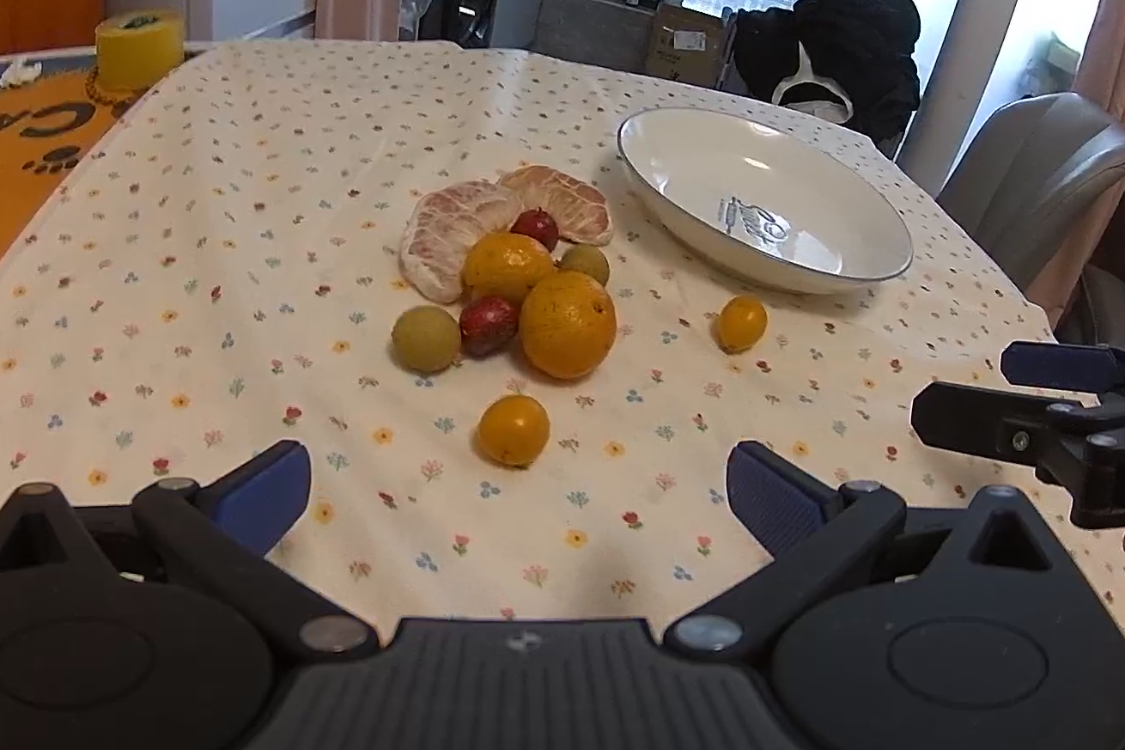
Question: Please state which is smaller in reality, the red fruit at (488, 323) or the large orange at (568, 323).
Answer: The red fruit.

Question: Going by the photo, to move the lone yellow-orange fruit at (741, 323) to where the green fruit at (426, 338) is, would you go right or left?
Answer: Left.

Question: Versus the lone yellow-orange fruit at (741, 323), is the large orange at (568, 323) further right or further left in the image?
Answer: Left.

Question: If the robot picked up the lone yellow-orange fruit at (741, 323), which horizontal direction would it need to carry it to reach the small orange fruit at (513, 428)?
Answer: Left.

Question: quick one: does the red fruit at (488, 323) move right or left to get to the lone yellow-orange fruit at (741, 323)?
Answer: Right.

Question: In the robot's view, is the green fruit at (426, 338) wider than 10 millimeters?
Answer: Yep.

